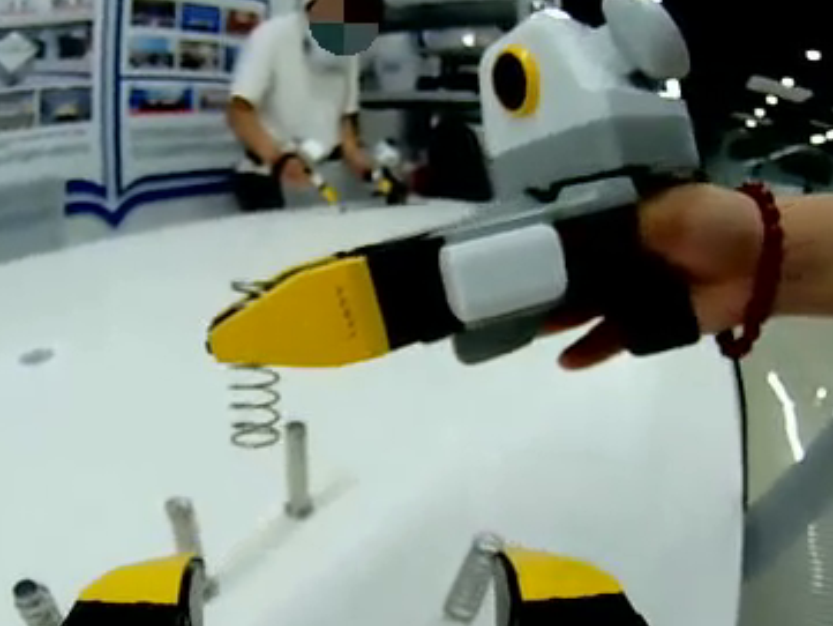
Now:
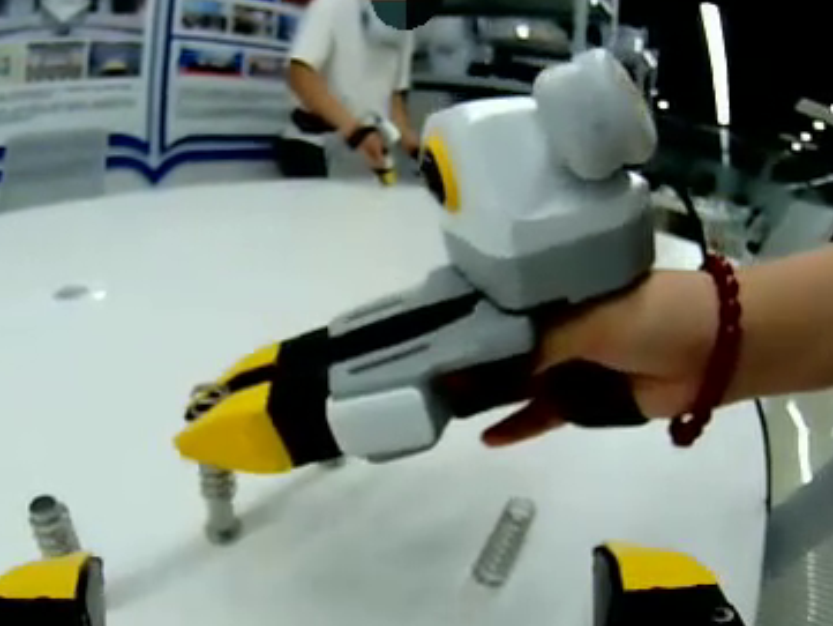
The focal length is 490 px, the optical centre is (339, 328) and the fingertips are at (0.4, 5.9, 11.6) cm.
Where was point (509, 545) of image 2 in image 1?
[478, 579]
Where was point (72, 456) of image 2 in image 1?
[53, 529]
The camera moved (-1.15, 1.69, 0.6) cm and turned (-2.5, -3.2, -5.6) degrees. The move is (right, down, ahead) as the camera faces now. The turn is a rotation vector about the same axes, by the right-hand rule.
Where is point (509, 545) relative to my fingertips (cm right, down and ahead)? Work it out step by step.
In image 1: (478, 579)
Lens distortion: too large to triangulate
Depth ≈ 20.2 cm
Right of the camera ≈ 7.9 cm
Down from the camera ≈ 10.1 cm
From the fingertips = (right, down, depth) - fingertips = (7.9, 10.1, 20.2) - (0.4, 5.9, 11.6) = (7.5, 4.2, 8.6) cm
Between the fingers? no
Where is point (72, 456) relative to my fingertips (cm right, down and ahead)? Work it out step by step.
In image 1: (53, 529)
Lens distortion: too large to triangulate
Depth ≈ 24.2 cm
Right of the camera ≈ -15.2 cm
Down from the camera ≈ 7.3 cm
From the fingertips = (right, down, depth) - fingertips = (-15.2, 7.3, 24.2) - (0.4, 5.9, 11.6) = (-15.6, 1.4, 12.6) cm
Between the fingers? no
